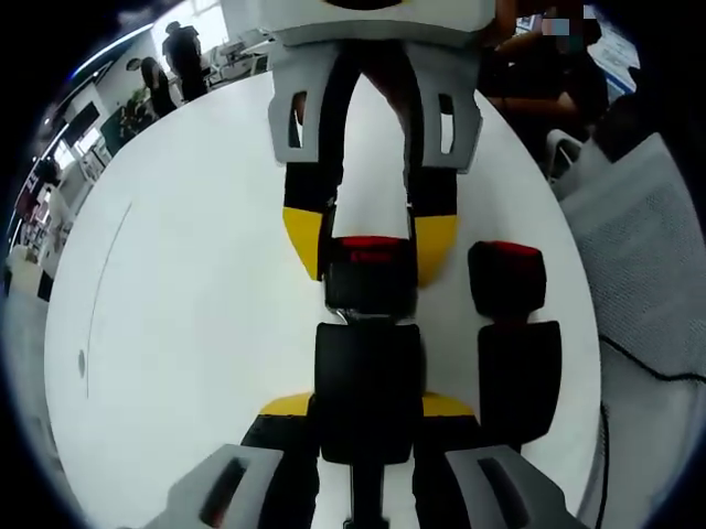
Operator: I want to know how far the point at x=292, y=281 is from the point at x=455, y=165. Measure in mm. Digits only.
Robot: 118
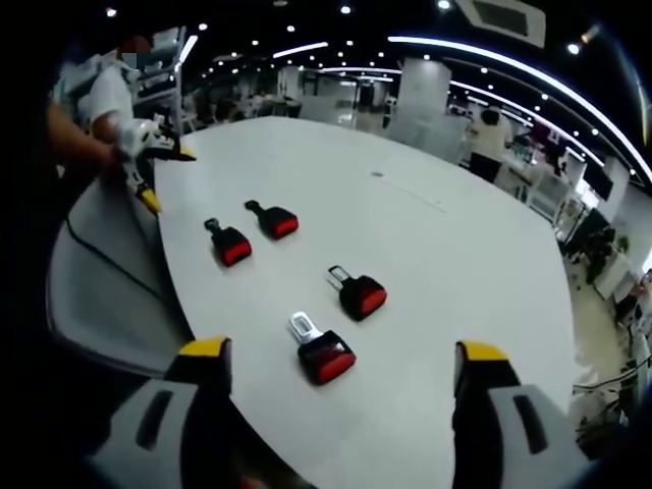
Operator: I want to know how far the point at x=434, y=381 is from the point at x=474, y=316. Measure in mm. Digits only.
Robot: 136
